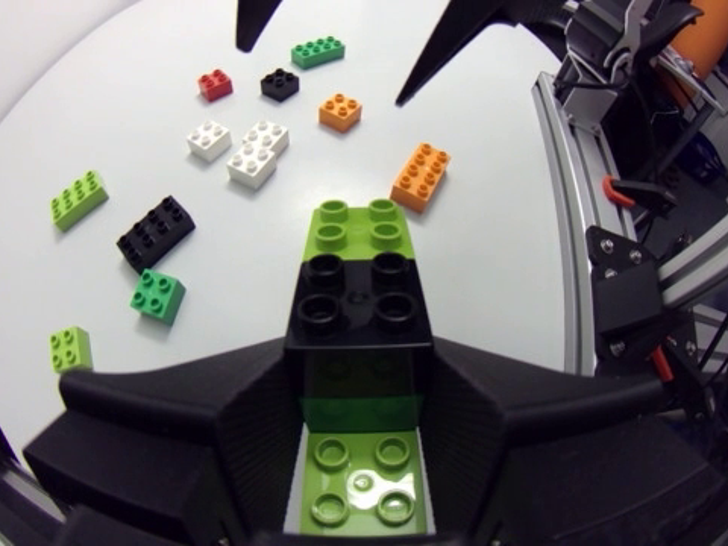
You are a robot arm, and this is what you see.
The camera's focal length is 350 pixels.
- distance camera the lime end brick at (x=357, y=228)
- Approx. 106mm
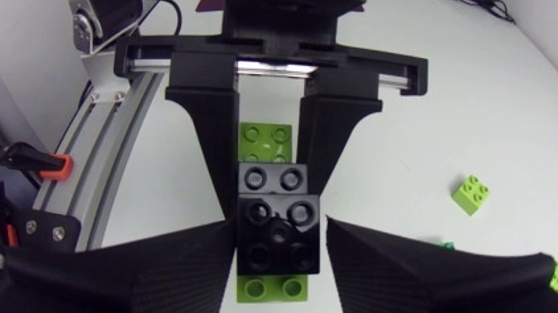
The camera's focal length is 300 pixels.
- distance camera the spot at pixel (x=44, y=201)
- Approx. 235mm
